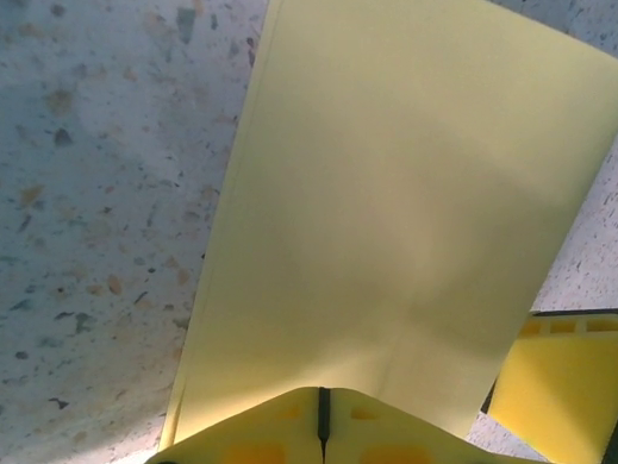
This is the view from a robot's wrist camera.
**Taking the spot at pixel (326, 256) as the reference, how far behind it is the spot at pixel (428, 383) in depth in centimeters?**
2.7

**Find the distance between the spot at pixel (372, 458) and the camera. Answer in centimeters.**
6.7

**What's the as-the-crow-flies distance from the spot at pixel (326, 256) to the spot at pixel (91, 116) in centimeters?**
5.1

